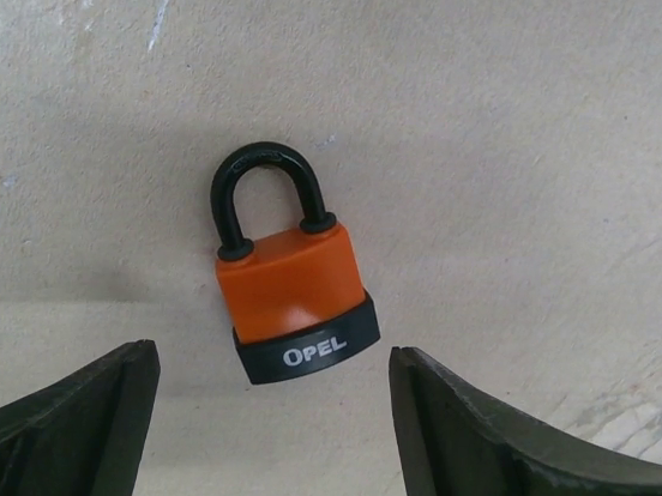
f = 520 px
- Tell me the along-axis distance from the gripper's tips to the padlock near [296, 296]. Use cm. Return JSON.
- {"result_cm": 1.6}
